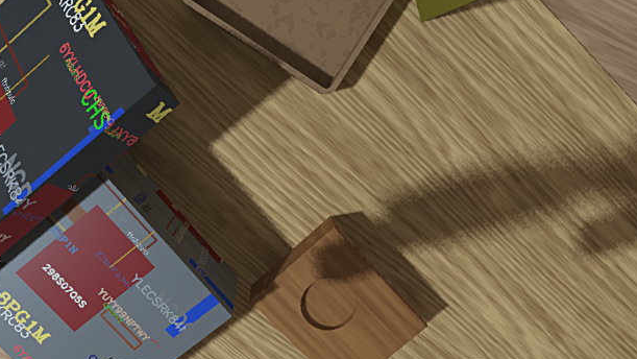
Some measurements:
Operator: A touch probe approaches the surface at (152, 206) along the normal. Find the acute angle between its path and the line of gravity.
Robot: About 90 deg.
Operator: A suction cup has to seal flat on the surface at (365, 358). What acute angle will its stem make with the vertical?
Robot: About 0 deg.
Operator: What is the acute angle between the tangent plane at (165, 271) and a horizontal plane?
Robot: About 0 deg.
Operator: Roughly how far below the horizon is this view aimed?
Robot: About 78 deg.
